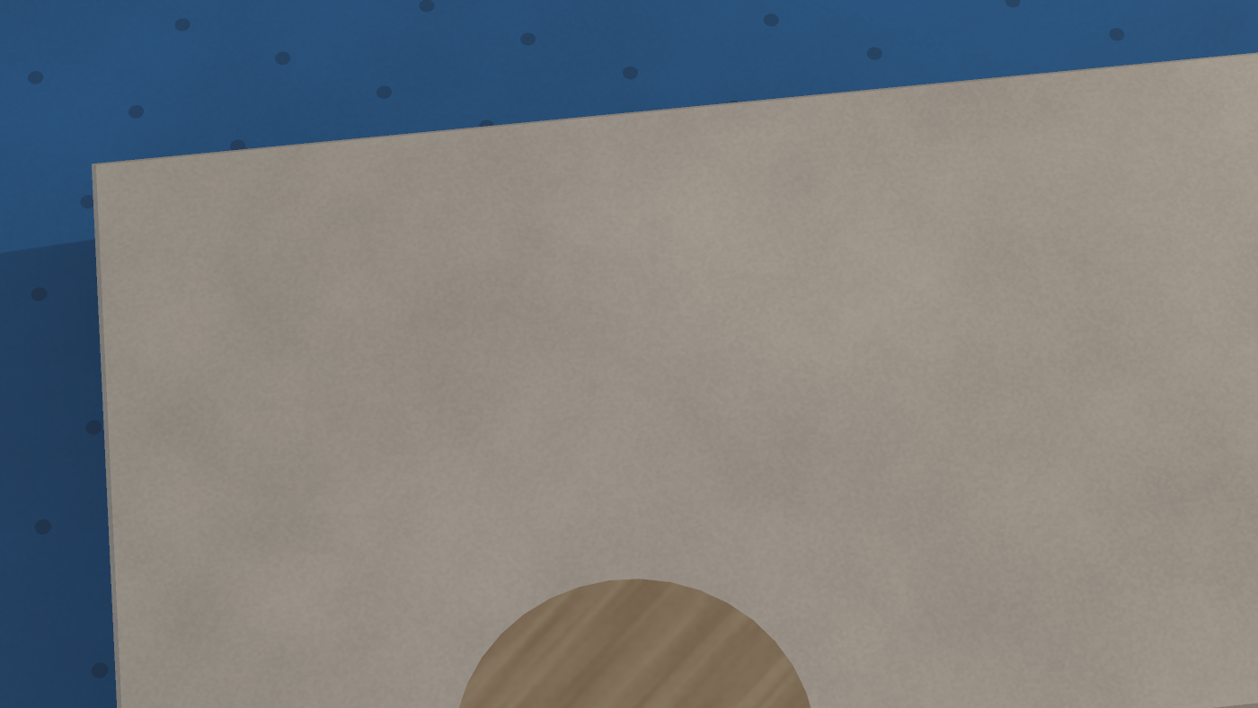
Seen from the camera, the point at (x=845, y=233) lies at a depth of 52.4cm.
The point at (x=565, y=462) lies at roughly 50.4cm from the camera.
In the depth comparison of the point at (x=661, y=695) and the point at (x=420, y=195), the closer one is the point at (x=661, y=695).
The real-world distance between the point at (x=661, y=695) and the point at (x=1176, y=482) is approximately 25.1cm.
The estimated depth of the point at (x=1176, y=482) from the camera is 50.4cm.
